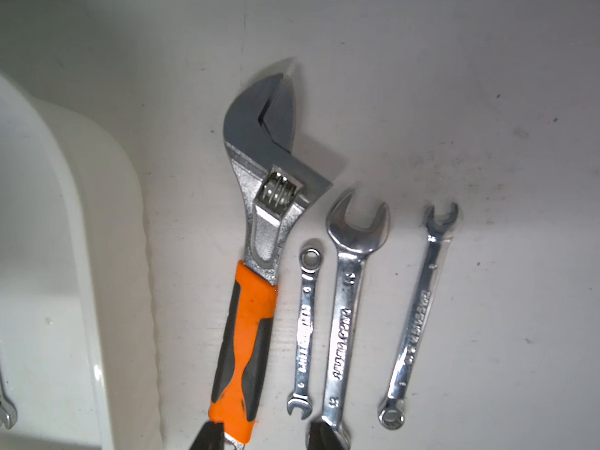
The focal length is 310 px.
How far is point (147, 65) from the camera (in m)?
0.15
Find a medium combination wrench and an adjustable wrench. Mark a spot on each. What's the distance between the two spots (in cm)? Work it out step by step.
Medium combination wrench: pixel (439, 230), depth ≈ 14.8 cm
Adjustable wrench: pixel (280, 185), depth ≈ 14.2 cm
Difference across the image ≈ 7.9 cm
Depth difference = 14.8 - 14.2 = 0.6 cm
Straight-line distance = √(difference across the image² + depth difference²) = √(7.9² + 0.6²) = 7.9 cm
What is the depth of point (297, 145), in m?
0.15
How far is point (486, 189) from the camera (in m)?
0.14
